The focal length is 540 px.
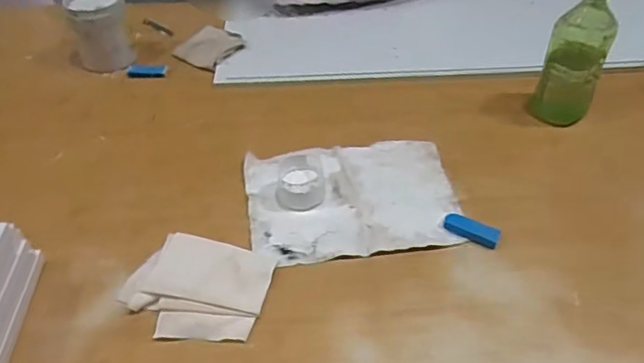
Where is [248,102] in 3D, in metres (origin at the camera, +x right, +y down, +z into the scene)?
(-0.121, -0.129, 0.891)

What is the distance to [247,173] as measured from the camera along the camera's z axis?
0.769 metres

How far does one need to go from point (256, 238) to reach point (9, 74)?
0.638m

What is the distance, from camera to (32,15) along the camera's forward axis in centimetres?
114.4

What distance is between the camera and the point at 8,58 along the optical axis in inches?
40.42

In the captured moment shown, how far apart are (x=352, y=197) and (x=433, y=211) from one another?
0.108 meters

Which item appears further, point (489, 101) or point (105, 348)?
point (489, 101)

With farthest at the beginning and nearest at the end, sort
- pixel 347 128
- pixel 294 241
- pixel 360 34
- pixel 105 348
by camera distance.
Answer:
pixel 360 34
pixel 347 128
pixel 294 241
pixel 105 348

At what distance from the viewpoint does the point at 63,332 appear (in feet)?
1.913

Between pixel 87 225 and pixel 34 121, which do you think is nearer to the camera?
pixel 87 225

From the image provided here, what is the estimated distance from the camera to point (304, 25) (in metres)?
1.070

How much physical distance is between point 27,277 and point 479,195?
1.833 ft

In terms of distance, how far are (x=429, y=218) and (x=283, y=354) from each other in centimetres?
25.6

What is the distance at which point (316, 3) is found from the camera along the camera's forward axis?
1171mm

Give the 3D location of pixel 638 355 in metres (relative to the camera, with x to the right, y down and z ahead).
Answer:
(0.316, 0.174, 0.540)

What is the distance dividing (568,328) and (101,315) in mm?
506

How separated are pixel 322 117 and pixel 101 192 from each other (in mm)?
343

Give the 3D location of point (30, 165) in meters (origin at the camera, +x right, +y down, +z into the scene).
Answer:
(-0.429, -0.024, 0.804)

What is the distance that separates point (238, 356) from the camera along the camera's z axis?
560mm

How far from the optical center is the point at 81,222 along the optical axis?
71.4cm

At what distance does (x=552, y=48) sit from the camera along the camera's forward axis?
804 millimetres

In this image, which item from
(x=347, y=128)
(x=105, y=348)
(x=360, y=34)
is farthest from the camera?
(x=360, y=34)

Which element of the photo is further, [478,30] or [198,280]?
[478,30]
